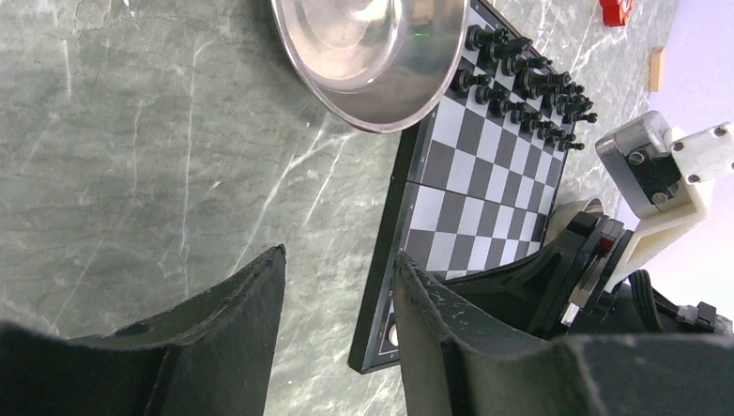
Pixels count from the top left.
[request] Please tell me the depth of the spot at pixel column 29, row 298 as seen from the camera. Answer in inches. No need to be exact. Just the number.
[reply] 6
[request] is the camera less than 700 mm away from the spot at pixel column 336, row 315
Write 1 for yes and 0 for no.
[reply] 1
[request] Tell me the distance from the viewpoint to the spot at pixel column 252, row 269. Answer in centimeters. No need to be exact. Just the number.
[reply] 12
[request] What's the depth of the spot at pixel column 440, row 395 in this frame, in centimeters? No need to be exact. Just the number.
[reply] 7
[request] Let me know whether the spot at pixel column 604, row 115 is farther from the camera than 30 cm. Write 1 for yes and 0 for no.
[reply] 1
